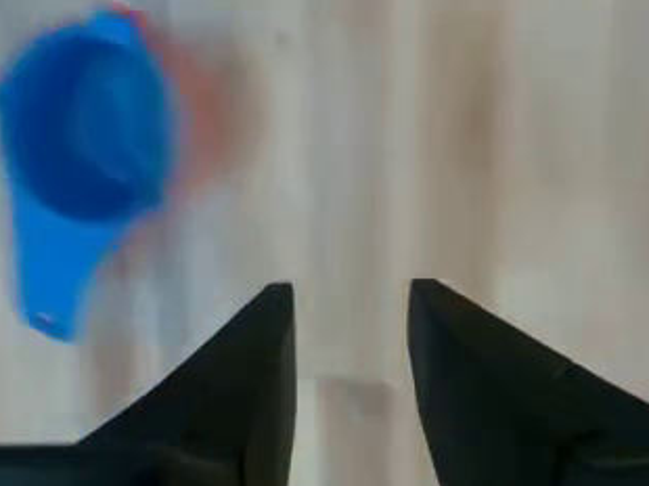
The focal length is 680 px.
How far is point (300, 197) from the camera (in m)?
0.31
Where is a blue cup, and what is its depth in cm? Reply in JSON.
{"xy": [91, 143], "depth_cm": 29.8}
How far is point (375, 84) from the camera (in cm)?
29.6
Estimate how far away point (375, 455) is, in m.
0.33
